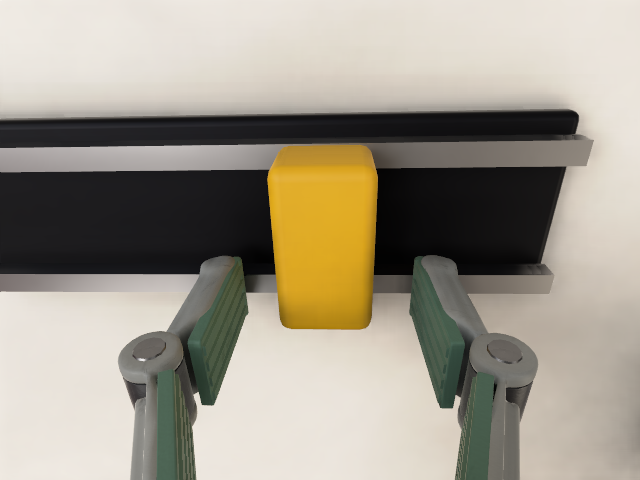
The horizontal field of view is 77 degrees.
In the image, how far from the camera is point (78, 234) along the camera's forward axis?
152mm

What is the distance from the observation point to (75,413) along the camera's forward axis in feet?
0.69

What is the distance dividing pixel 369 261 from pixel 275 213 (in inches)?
1.20

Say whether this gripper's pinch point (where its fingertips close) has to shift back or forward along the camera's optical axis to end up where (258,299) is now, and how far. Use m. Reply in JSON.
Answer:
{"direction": "forward", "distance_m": 0.037}

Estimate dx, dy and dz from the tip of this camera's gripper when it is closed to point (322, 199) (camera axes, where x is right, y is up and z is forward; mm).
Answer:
(-2, 32, -28)

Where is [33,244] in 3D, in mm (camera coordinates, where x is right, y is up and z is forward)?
(-111, -2, 155)

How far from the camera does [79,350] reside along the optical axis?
0.624ft

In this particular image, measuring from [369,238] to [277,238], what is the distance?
26 millimetres

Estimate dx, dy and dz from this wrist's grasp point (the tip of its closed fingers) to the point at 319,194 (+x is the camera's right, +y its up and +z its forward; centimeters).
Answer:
(-0.3, 3.4, -2.9)

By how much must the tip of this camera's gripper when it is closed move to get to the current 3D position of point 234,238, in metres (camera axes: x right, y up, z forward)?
(-0.035, 0.022, 0.015)

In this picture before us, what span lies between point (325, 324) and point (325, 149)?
5.4cm

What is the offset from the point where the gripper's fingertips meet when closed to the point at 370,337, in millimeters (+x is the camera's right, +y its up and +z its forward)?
(20, -22, 44)

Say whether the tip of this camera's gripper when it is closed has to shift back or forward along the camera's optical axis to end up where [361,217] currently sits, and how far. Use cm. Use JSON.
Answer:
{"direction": "back", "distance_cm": 2.6}

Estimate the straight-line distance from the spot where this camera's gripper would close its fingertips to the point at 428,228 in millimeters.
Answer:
46

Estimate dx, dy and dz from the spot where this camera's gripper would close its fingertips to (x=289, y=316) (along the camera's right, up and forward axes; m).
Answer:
(-0.012, -0.003, -0.009)

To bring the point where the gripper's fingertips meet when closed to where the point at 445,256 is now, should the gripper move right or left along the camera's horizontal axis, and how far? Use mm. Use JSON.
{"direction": "right", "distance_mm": 45}

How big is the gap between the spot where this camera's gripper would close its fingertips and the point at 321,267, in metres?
0.02

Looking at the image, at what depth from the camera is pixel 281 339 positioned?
0.18 metres

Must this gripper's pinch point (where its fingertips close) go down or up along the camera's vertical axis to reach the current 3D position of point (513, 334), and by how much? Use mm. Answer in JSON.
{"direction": "down", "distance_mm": 20}

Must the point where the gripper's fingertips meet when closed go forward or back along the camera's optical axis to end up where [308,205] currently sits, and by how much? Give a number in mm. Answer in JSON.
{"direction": "back", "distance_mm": 27}
